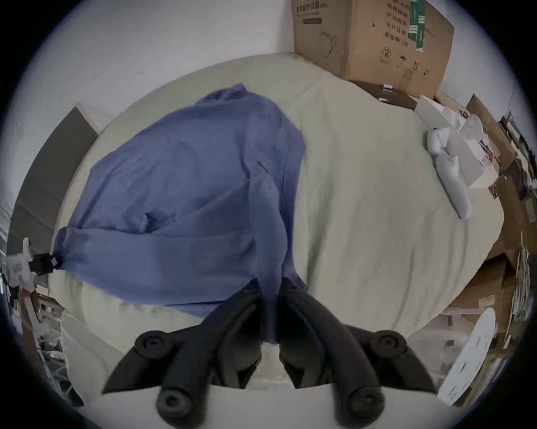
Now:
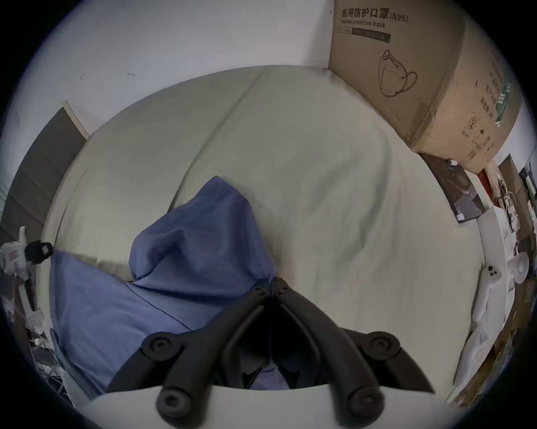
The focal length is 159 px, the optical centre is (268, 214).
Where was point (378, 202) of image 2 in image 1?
[308, 91]
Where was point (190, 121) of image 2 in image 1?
[206, 86]
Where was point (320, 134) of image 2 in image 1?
[279, 78]
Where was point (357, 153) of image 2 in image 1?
[299, 80]
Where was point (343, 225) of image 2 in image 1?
[288, 96]
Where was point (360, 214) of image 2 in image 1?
[297, 93]
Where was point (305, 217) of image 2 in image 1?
[270, 96]
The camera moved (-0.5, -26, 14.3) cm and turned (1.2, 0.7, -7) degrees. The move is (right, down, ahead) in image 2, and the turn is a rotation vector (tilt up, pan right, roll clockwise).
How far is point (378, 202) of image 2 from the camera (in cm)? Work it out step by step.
Same point in image 1: (308, 91)
Lens distortion: too large to triangulate
Depth ≈ 16.0 cm
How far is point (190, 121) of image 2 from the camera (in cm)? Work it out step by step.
Same point in image 1: (206, 86)
Lens distortion: too large to triangulate
Depth ≈ 25.7 cm
